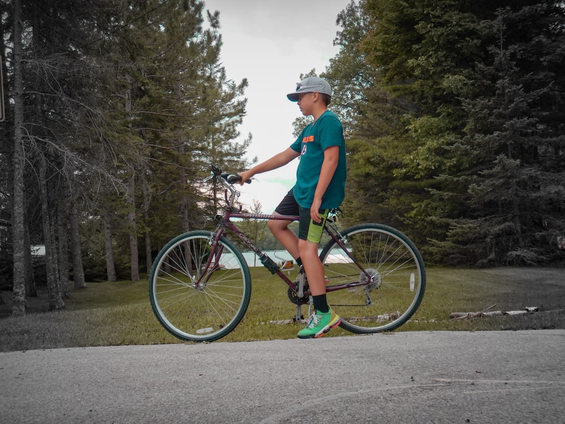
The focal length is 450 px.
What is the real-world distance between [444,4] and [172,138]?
14250mm

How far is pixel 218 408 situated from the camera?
2.37 metres

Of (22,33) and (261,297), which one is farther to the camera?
(22,33)

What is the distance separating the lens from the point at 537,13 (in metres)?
15.6

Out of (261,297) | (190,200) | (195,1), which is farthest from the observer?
(190,200)

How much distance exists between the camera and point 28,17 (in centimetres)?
1395

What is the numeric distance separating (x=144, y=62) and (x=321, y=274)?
13858 millimetres

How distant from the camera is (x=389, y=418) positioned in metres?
2.17

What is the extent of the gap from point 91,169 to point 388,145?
11.7 metres

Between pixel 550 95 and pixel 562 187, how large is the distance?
3846 millimetres

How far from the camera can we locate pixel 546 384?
2.55 meters

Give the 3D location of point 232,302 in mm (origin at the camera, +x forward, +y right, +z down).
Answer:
(4020, -442, 797)

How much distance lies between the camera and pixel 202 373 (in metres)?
2.98

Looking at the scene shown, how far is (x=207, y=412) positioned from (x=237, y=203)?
2.25m

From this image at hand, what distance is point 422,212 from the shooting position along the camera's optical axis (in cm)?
1712

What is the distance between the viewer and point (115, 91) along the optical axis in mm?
16547

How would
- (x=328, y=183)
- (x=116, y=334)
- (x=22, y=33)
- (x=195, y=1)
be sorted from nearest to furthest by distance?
(x=328, y=183)
(x=116, y=334)
(x=22, y=33)
(x=195, y=1)

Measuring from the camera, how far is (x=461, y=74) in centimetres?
1586

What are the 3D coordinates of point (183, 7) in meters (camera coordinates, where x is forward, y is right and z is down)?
(17.98, -3.90, -8.08)

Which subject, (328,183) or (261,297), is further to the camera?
(261,297)

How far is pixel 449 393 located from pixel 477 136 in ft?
44.4

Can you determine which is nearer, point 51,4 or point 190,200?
point 51,4

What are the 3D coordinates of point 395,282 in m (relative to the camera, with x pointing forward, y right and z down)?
(4.17, 1.03, 0.65)
